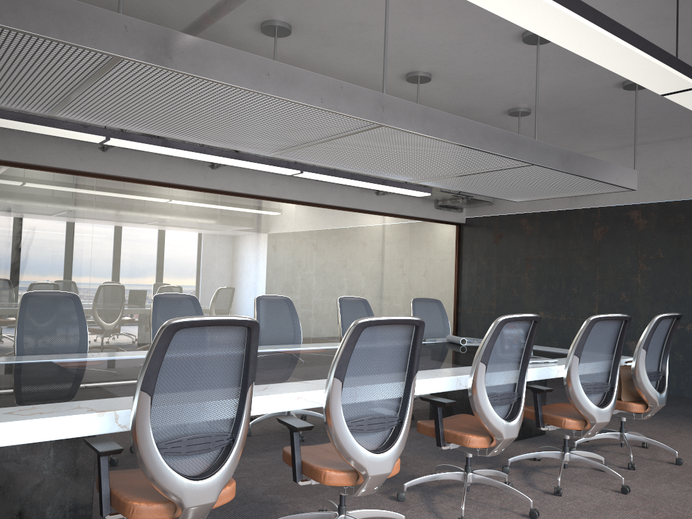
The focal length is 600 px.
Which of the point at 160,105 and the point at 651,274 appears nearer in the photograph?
the point at 160,105

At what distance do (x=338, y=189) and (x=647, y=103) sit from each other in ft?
13.8

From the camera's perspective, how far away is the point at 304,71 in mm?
3364

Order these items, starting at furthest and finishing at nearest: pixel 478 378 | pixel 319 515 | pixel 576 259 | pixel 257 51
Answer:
pixel 576 259 → pixel 257 51 → pixel 478 378 → pixel 319 515

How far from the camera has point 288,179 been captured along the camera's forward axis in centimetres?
834

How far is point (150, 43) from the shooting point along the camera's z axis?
2.82 m

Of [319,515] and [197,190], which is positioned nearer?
[319,515]

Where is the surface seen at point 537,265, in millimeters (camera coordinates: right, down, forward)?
(3021, 91, 9450)

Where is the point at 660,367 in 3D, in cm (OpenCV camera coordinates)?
(251, 86, 478)

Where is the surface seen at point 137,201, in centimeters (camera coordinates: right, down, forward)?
(-249, -70, 715)

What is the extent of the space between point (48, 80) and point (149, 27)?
0.76 meters

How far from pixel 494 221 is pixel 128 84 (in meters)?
7.87

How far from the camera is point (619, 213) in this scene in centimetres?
846

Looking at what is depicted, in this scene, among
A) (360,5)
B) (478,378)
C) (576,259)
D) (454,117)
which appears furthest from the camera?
(576,259)

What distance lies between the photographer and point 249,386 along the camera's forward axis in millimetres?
2396

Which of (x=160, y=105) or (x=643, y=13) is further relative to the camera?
(x=643, y=13)

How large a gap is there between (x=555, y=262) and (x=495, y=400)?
631 cm

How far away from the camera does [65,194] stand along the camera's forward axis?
665 centimetres

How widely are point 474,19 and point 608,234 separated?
5.07 metres

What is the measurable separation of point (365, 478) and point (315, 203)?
20.8 ft

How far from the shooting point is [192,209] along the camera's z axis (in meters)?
7.58

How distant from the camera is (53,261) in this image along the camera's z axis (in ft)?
21.6

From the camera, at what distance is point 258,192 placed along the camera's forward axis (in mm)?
8037
